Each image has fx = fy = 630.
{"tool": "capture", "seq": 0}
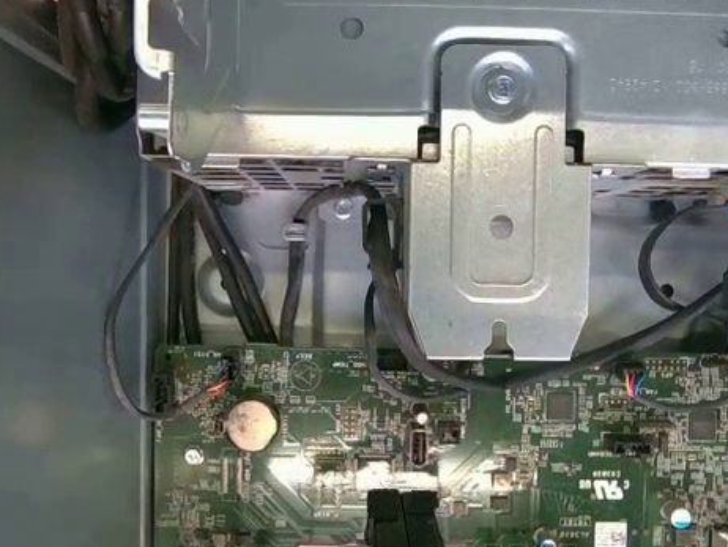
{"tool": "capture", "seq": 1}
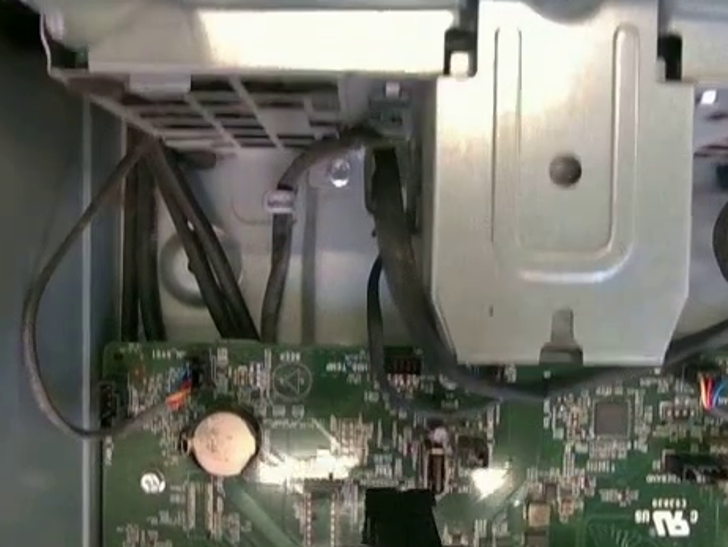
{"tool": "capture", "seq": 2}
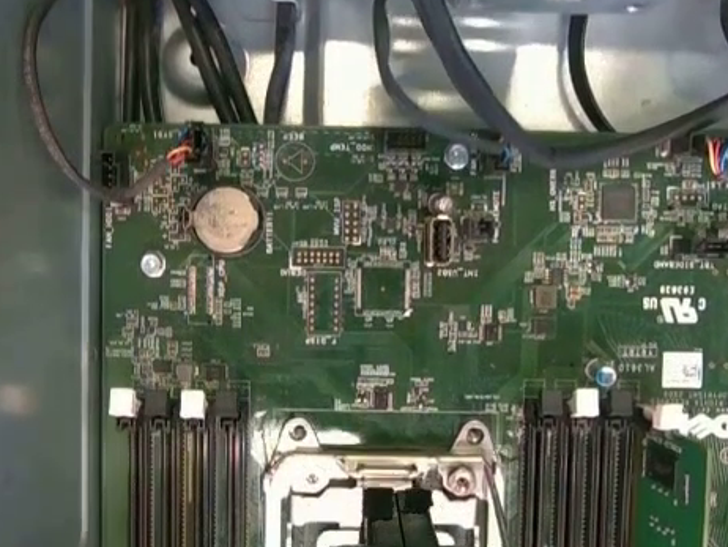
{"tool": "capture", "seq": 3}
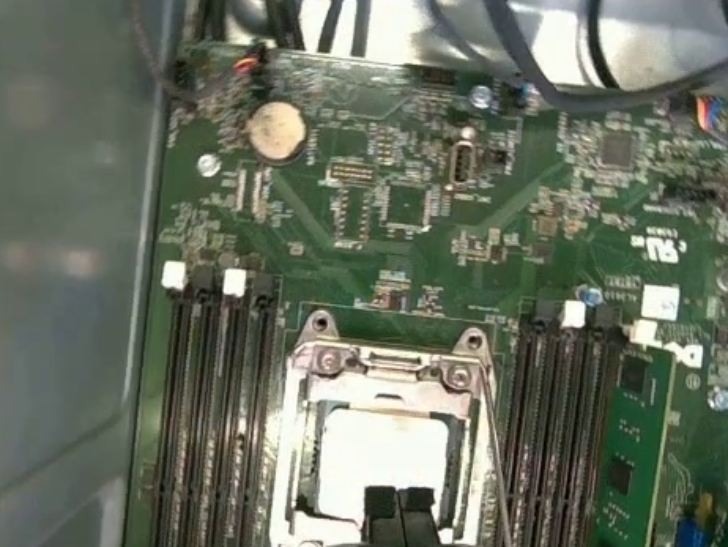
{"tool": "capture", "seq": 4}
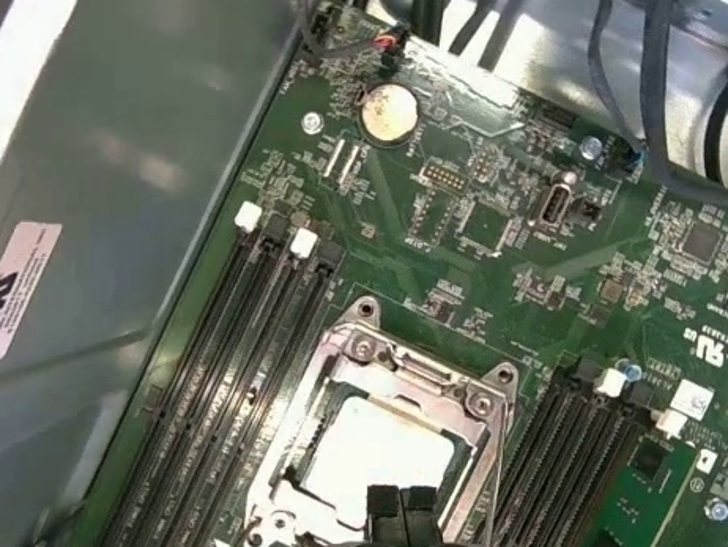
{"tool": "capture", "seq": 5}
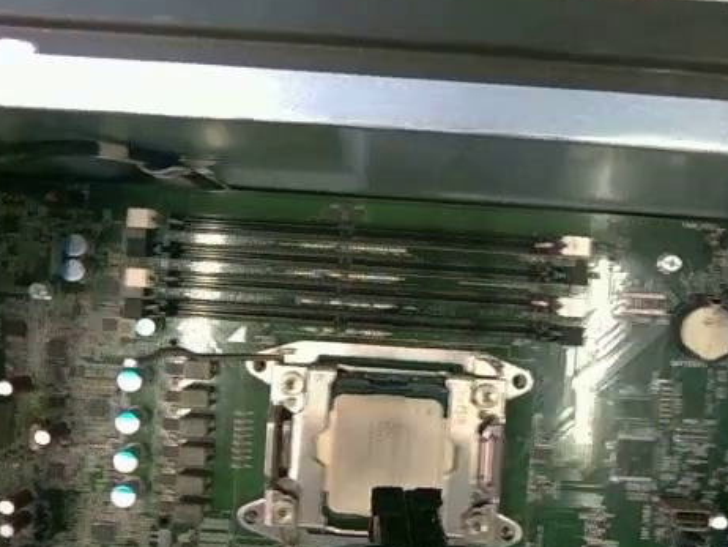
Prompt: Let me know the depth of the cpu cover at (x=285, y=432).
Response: 22.3 cm.

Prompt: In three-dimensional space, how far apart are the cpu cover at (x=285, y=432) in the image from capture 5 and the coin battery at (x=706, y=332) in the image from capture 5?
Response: 15.4 cm.

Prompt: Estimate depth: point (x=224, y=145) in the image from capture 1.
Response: 19.6 cm.

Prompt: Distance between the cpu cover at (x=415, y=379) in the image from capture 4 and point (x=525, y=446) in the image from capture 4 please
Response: 4.7 cm.

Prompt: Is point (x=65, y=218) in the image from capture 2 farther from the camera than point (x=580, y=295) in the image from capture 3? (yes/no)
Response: No.

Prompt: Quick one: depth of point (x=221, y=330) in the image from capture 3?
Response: 22.4 cm.

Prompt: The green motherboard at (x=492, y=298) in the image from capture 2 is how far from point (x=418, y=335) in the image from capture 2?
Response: 2.6 cm.

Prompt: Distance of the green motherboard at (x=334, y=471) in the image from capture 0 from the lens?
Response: 25.0 cm.

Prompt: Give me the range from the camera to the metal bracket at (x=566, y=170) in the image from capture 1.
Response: 11.6 cm.

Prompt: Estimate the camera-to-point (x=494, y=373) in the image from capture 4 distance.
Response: 22.6 cm.

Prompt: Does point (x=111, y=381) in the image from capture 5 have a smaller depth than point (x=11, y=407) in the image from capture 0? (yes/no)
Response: No.

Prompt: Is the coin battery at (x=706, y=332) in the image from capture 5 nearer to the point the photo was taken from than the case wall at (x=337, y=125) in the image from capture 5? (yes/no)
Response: No.

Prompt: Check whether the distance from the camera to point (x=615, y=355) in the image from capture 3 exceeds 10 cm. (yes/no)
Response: Yes.

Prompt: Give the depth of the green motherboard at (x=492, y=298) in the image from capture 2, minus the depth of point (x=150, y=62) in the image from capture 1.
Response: 8.1 cm.

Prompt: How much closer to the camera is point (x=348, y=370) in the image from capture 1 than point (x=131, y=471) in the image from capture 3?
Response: 3.1 cm.

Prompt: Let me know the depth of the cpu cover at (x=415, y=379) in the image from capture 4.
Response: 22.1 cm.

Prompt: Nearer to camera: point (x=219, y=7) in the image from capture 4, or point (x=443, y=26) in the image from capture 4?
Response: Point (x=219, y=7) in the image from capture 4.

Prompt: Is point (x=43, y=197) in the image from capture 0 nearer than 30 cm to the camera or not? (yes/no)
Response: Yes.

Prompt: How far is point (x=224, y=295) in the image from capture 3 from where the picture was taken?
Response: 21.3 cm.

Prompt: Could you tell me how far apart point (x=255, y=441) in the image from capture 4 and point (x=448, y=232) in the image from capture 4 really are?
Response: 10.3 cm.

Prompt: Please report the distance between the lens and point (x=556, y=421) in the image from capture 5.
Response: 22.7 cm.

